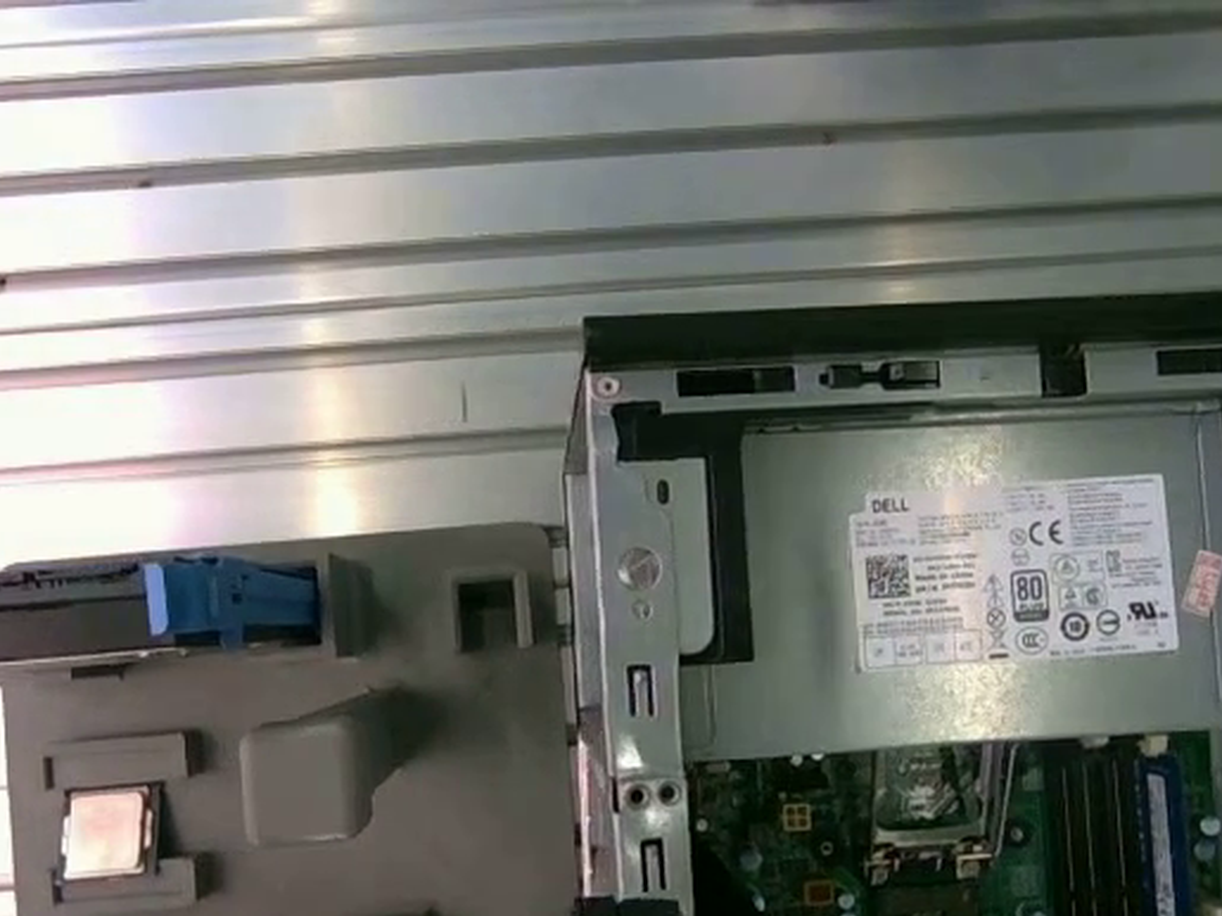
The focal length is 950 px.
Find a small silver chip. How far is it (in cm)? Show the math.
Location: (107, 824)
Opposite edges: (65, 832), (155, 832)
Apparent span = 155 - 65 = 90 px
True span ≈ 3.4 cm
Distance from the camera = focal length · true span / apparent span = 950 · 3.4 / 90 = 35.9 cm
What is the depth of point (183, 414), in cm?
37.9
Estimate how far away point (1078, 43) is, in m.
0.395
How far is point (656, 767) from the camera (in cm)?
20.6
